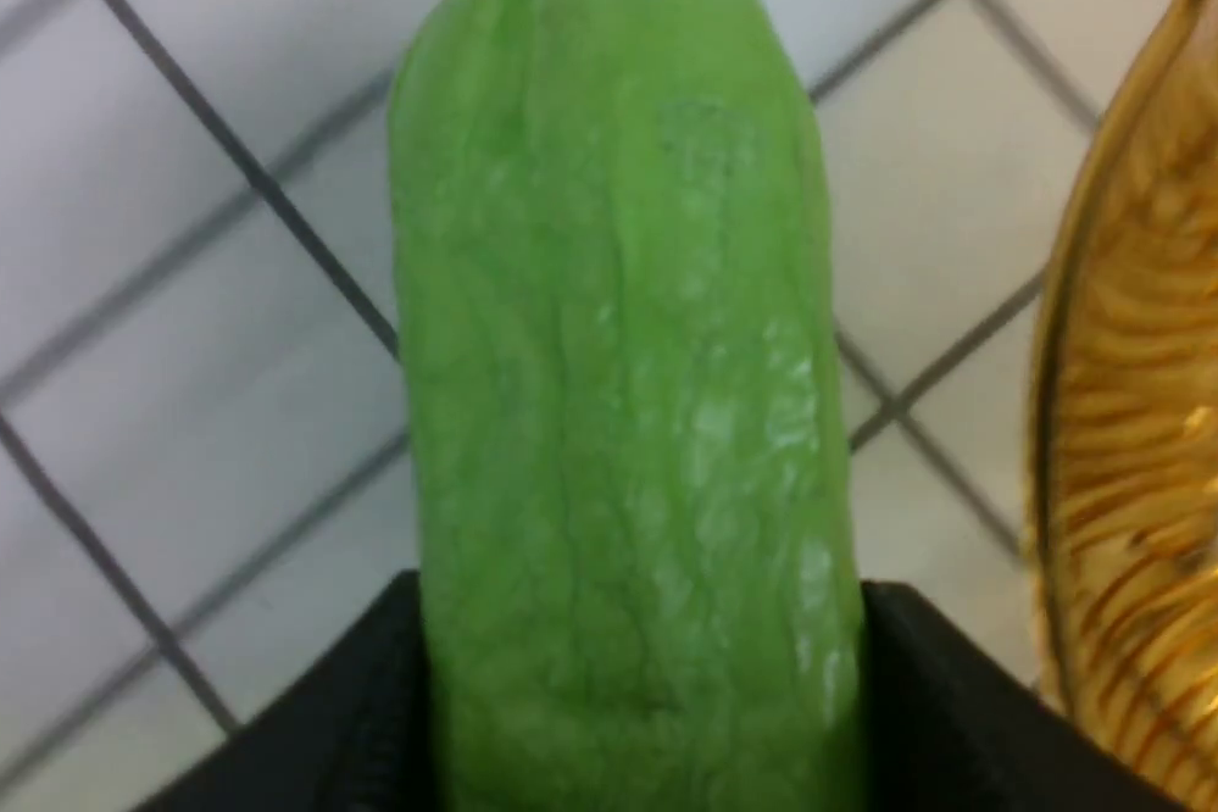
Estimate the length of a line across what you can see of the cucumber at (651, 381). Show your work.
Physical size ≈ 3.9 cm
Edges: (410, 401), (837, 367)
Size in pixels = √((837 − 410)² + (401 − 367)²) = 428 px
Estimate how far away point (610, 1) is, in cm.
9.9
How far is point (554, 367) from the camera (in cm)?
9.3
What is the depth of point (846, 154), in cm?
15.3
